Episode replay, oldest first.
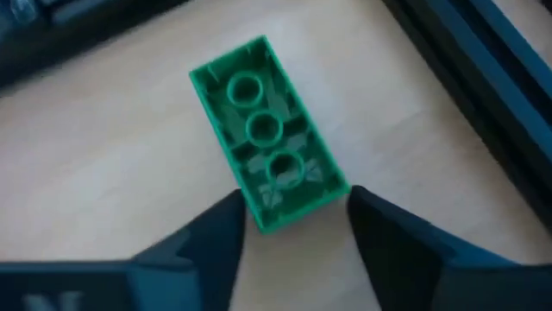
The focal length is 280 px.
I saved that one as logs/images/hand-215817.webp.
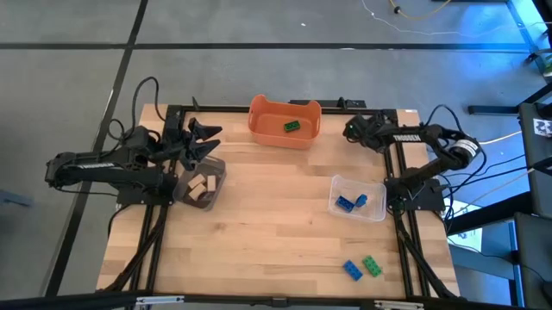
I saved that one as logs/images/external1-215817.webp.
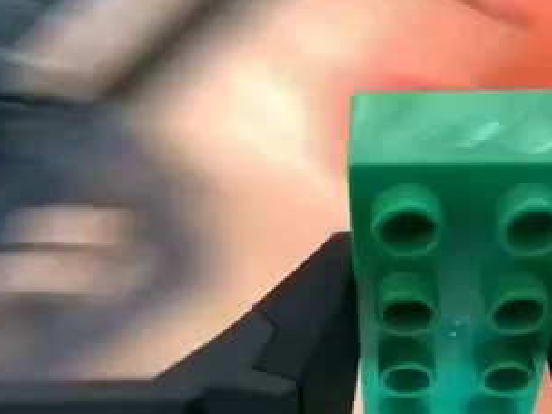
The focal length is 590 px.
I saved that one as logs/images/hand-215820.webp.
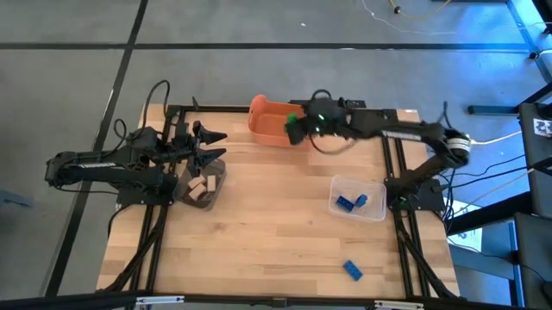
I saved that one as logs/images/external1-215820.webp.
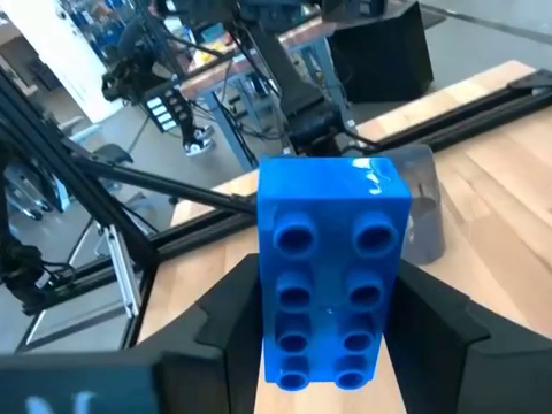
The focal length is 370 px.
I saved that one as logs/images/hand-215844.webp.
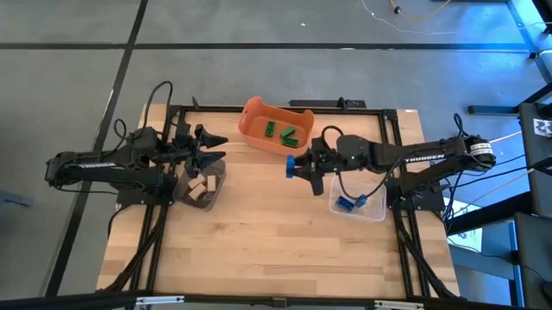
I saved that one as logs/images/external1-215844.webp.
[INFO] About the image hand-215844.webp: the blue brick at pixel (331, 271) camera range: 8.2 centimeters
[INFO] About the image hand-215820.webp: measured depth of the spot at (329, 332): 7.7 centimeters
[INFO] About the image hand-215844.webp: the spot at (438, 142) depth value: 55.8 centimeters
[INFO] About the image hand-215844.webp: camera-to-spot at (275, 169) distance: 8.4 centimeters
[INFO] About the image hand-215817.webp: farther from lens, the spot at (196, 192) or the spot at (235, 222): The spot at (196, 192)
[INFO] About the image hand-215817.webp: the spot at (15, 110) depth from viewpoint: 12.0 centimeters
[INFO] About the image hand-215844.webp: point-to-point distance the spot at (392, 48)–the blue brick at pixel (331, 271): 238.8 centimeters
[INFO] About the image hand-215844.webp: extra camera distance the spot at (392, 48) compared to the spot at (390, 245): 208.6 centimeters
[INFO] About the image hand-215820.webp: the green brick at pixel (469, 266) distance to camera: 7.9 centimeters
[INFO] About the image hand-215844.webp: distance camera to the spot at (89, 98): 472.2 centimeters
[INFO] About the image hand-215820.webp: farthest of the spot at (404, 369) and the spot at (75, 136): The spot at (75, 136)
